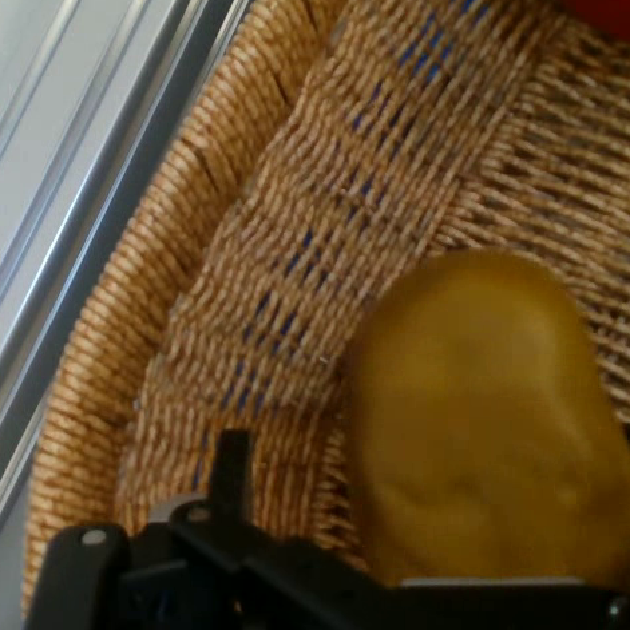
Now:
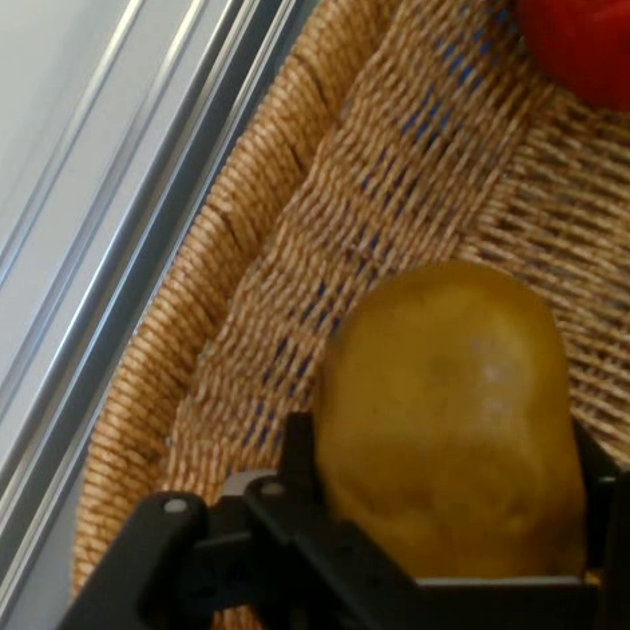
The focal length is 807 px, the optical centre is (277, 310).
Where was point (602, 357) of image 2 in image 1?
[615, 317]
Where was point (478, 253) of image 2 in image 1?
[480, 201]
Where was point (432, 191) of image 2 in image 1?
[431, 131]
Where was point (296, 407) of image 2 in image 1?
[279, 367]
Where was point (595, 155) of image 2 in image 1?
[611, 94]
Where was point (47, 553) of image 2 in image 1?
[15, 517]
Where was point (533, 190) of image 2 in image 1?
[541, 131]
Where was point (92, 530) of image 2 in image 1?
[48, 505]
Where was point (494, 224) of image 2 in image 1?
[498, 168]
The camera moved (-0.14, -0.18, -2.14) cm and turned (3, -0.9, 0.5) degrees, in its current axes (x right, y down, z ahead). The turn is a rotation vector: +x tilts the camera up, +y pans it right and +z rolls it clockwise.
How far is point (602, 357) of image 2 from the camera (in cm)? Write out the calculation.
In image 1: (615, 317)
Lens distortion: small
Corrected for the turn = (615, 317) rotated by (-3, 0.9, -0.5) degrees = (631, 356)
Shift in x = 631 - 602 = 29 px
Pixels from centre = 631 - 277 = 354 px
Depth = (focal length * move right - pixels from centre * move ahead) / shift = (807 * (-0.14) - 354 * (-2.14)) / 29 = (-112.98 - (-757.56)) / 29 = 644.58 / 29 = 22.2 cm
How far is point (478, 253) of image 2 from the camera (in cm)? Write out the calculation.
In image 1: (480, 201)
Lens distortion: small
Corrected for the turn = (480, 201) rotated by (-3, 0.9, -0.5) degrees = (492, 242)
Shift in x = 492 - 478 = 14 px
Pixels from centre = 492 - 277 = 215 px
Depth = (focal length * move right - pixels from centre * move ahead) / shift = (807 * (-0.14) - 215 * (-2.14)) / 14 = (-112.98 - (-460.1)) / 14 = 347.12 / 14 = 24.8 cm
